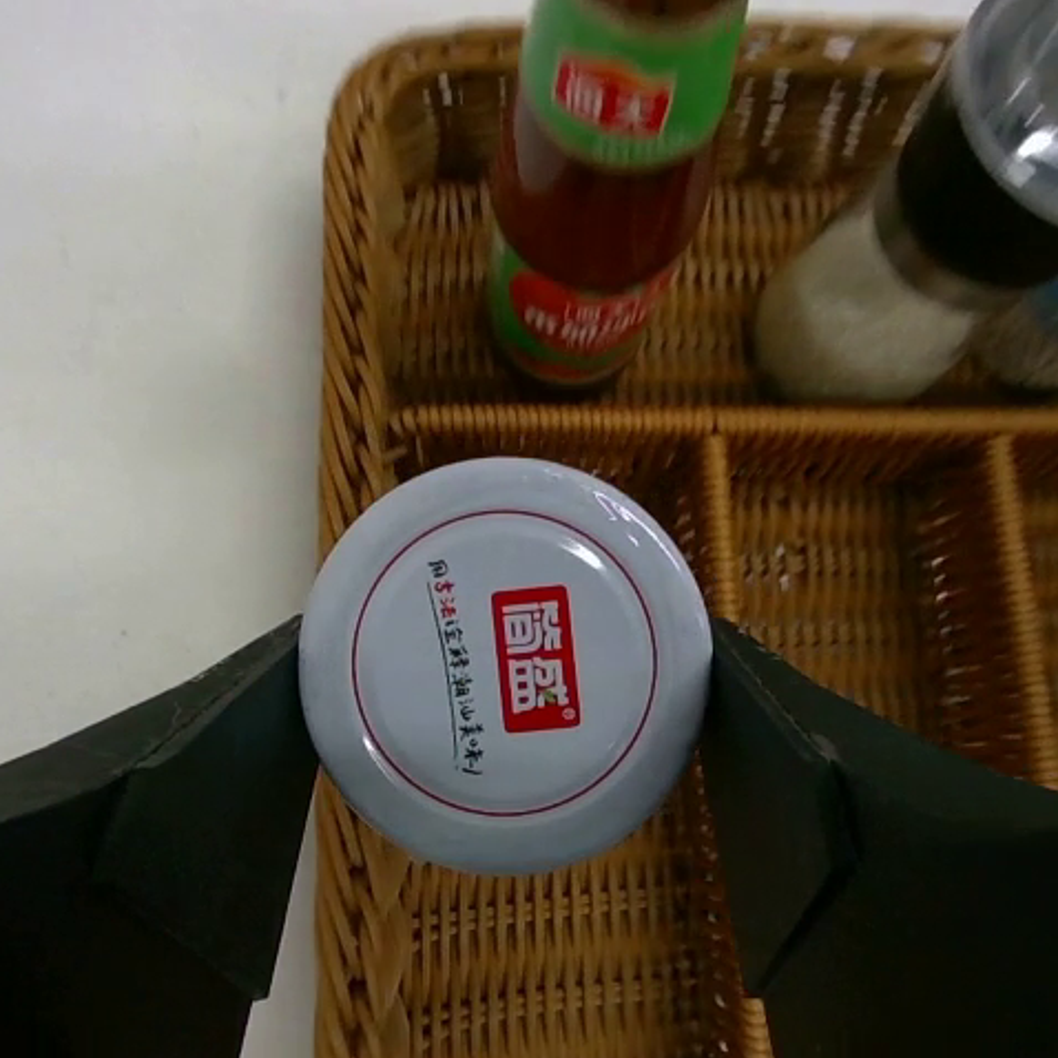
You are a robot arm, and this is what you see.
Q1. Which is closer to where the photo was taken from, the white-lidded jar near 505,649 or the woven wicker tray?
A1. white-lidded jar

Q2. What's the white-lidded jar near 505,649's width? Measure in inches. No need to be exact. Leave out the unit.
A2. 2

